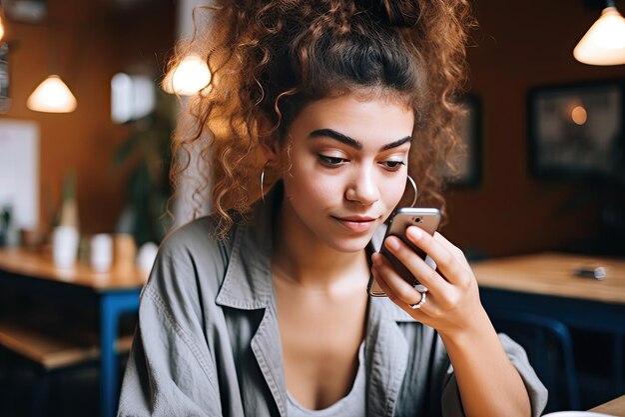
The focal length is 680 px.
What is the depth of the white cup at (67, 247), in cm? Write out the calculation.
Endpoints: (66, 225), (64, 269)
Actual size ≈ 24.6 cm
Apparent size = √((66 − 64)² + (269 − 225)²) = 44 px
Depth = focal length × actual size / apparent size = 680 × 24.6 / 44 = 380.2 cm
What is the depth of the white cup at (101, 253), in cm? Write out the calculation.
Endpoints: (101, 233), (101, 272)
Actual size ≈ 20.9 cm
Apparent size = 272 − 233 = 39 px
Depth = focal length × actual size / apparent size = 680 × 20.9 / 39 = 364.4 cm
